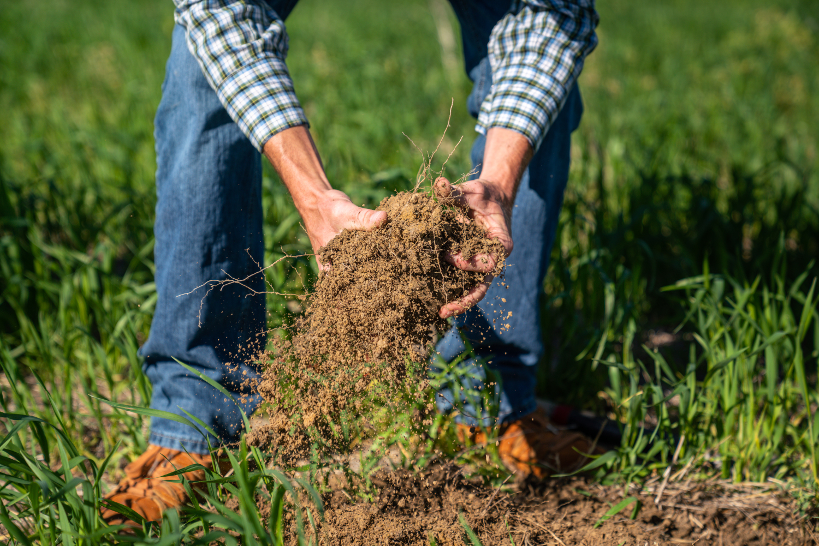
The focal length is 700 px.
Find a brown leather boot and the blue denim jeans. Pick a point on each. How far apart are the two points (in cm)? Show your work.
Brown leather boot: at (536, 446), depth ≈ 91.5 cm
Blue denim jeans: at (235, 249), depth ≈ 84.4 cm
Offset in the image plane ≈ 45.3 cm
Depth offset = 91.5 − 84.4 = 7.1 cm
Total distance = √(offset in the image plane² + depth offset²) = √(45.3² + 7.1²) = 45.9 cm
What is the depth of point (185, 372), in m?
0.839
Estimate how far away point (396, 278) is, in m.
0.683
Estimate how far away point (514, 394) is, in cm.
93.9
